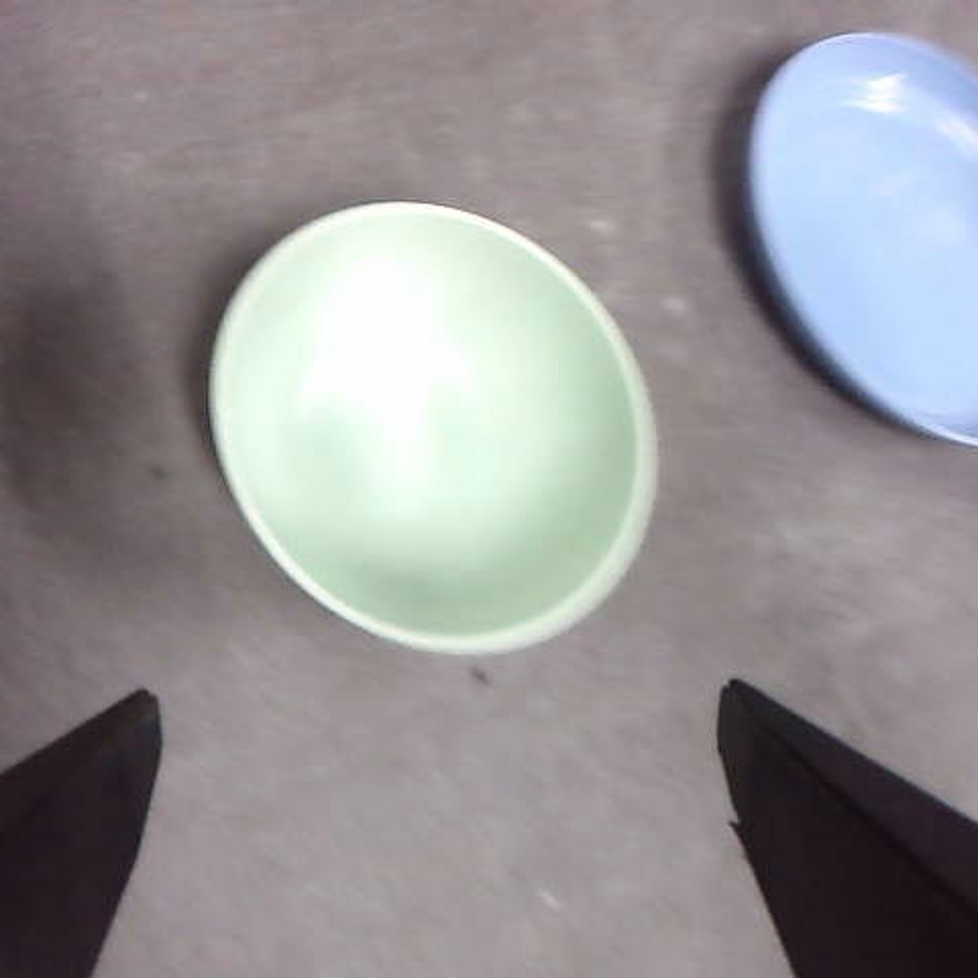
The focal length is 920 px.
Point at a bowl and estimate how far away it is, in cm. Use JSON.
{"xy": [435, 424], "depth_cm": 32.5}
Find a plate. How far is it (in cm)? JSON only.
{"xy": [928, 235], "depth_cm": 43.9}
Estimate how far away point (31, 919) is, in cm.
9.1
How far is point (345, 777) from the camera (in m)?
0.29
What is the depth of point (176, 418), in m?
0.30
